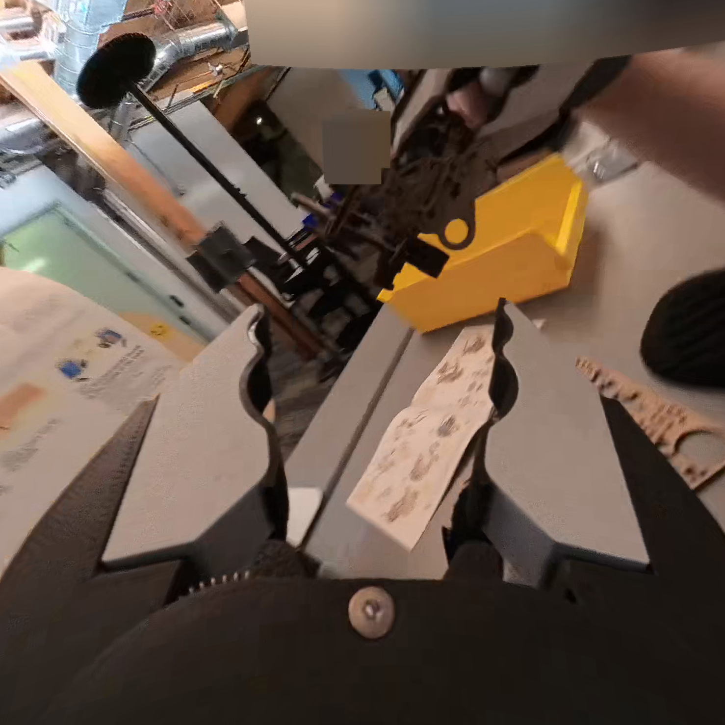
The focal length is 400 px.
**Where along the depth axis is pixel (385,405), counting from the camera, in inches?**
23.8 inches

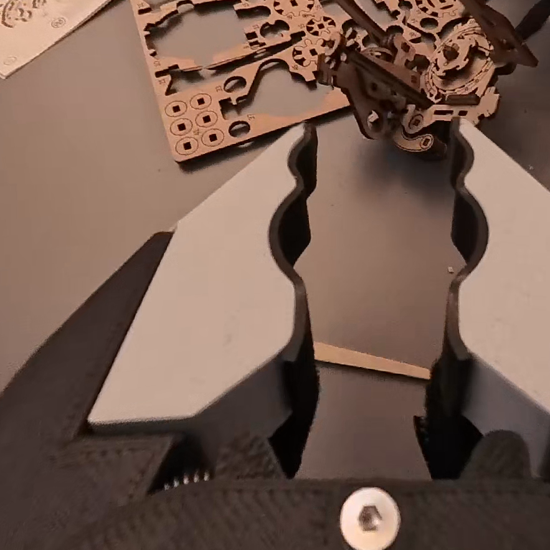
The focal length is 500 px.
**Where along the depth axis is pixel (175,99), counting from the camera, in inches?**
9.9 inches

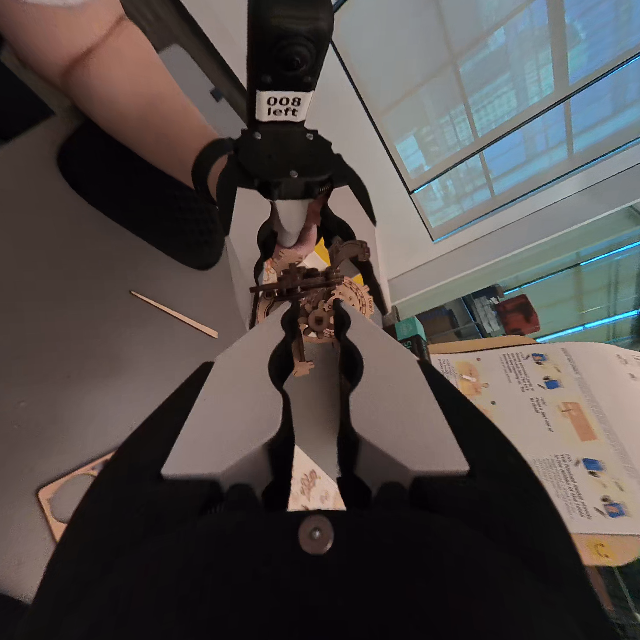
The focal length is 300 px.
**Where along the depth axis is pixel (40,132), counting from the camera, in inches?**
11.4 inches

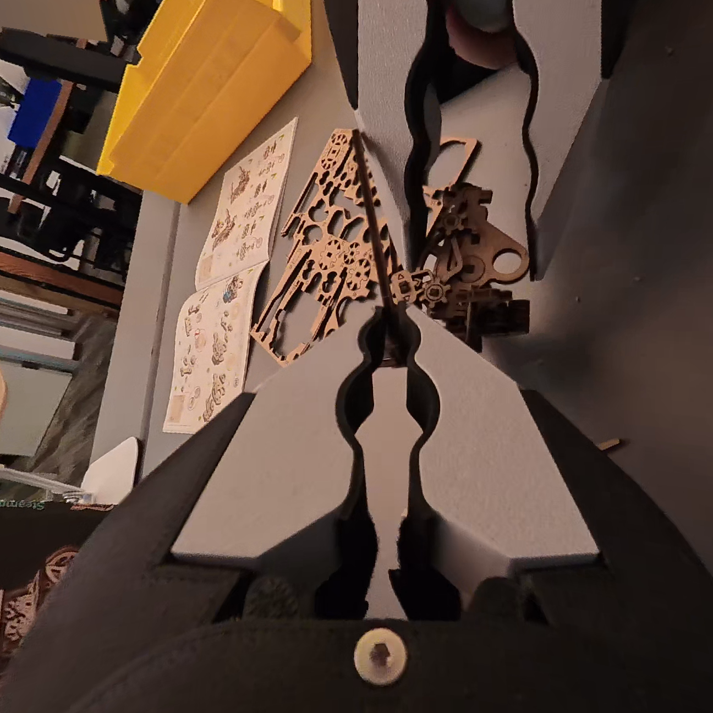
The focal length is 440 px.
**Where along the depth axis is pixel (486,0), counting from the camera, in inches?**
6.2 inches

